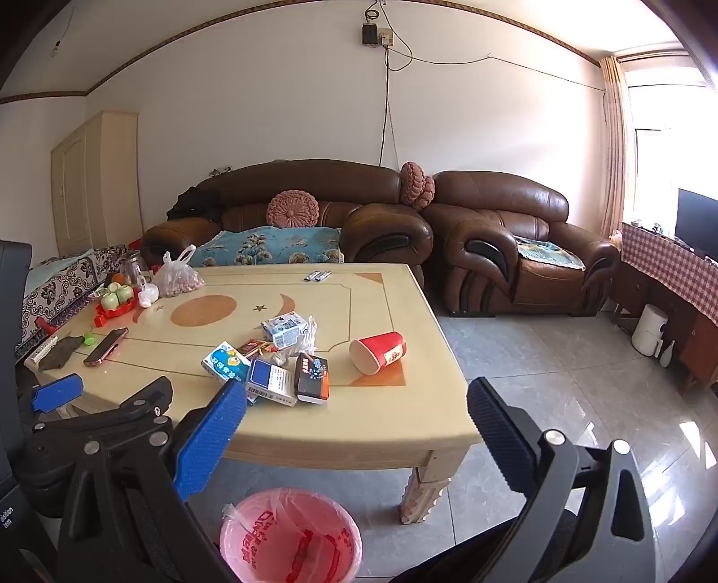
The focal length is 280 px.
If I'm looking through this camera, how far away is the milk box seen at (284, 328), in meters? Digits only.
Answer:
0.547
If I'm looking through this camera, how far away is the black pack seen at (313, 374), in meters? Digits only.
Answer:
0.435
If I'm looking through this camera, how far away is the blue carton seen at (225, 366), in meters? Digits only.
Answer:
0.410
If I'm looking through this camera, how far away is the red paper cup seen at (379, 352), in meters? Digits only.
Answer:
0.464
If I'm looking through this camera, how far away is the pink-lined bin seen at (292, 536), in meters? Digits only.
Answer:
0.478
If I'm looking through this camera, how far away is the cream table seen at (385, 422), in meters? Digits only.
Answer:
0.389
